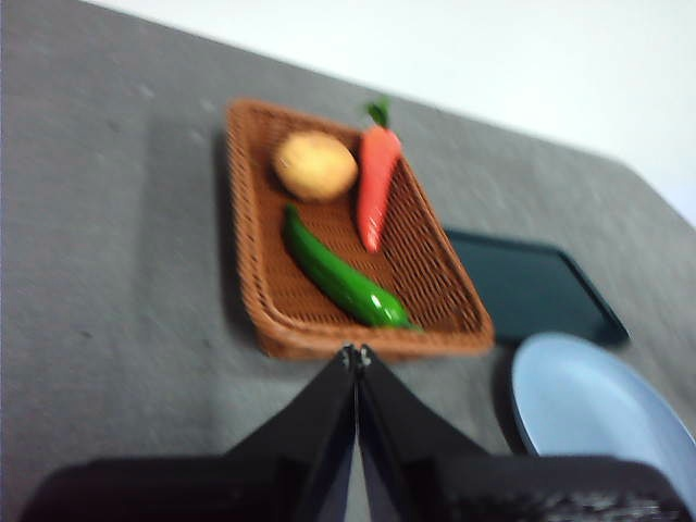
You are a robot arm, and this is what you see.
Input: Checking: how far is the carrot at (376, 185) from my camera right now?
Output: 48.0 centimeters
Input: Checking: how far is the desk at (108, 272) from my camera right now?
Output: 34.1 centimeters
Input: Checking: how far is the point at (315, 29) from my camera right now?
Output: 71.5 centimeters
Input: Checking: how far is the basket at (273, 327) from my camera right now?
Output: 28.9 centimeters
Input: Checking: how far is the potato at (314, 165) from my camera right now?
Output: 44.1 centimeters
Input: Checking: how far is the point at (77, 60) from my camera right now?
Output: 50.2 centimeters
